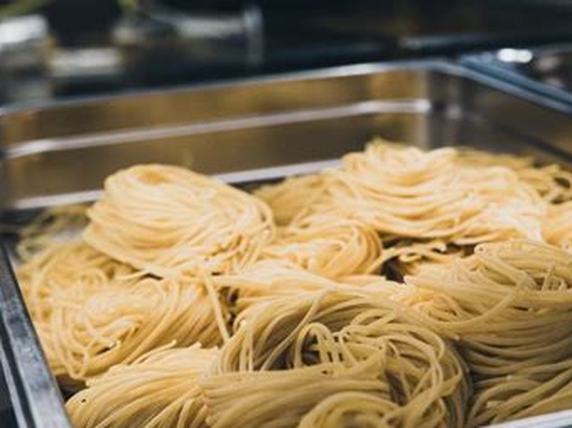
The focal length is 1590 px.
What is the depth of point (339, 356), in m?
0.699
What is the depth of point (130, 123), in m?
1.068
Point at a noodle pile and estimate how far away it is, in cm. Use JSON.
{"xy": [176, 221], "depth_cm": 90.4}
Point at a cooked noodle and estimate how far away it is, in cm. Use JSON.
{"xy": [333, 381], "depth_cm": 67.4}
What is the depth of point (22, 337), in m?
0.689
